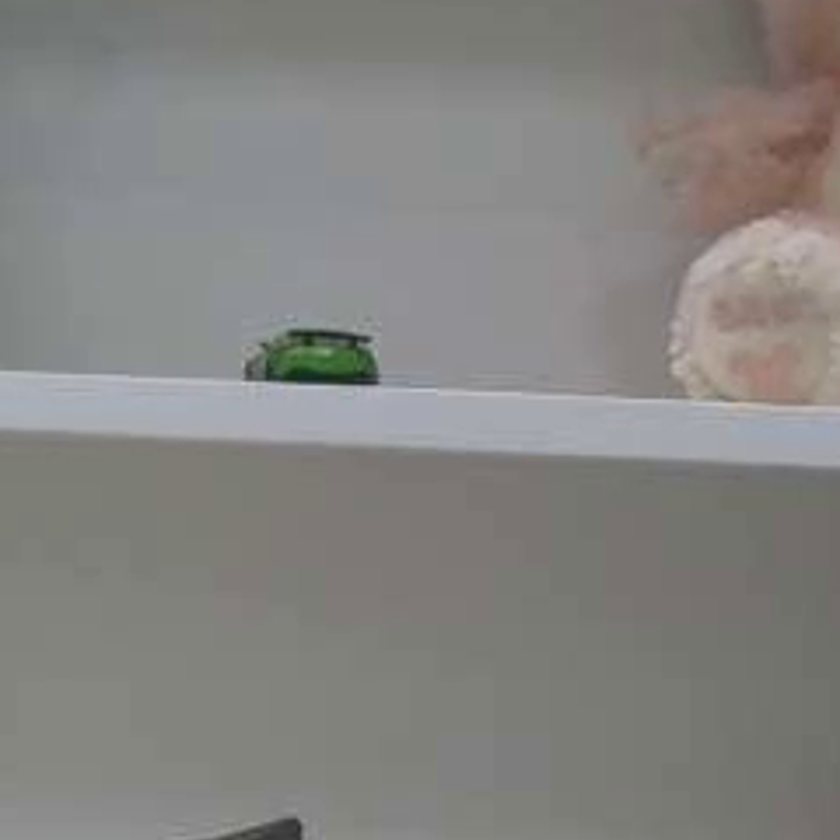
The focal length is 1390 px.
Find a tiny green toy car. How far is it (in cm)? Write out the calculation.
Position in the image: (313, 358)
Edges: (250, 357), (376, 357)
Apparent span = 376 − 250 = 126 px
True span ≈ 4.5 cm
Distance from the camera = focal length × true span ÷ apparent span = 1390 × 4.5 ÷ 126 = 49.6 cm
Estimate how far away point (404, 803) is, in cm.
66.1
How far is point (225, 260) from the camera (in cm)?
65.2
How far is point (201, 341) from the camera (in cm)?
65.4
